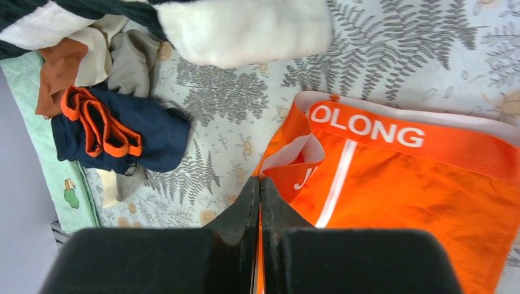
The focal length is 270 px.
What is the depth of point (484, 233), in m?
0.208
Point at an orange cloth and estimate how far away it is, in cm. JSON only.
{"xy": [111, 138], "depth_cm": 34.8}
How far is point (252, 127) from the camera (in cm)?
29.9
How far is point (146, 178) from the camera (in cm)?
41.2
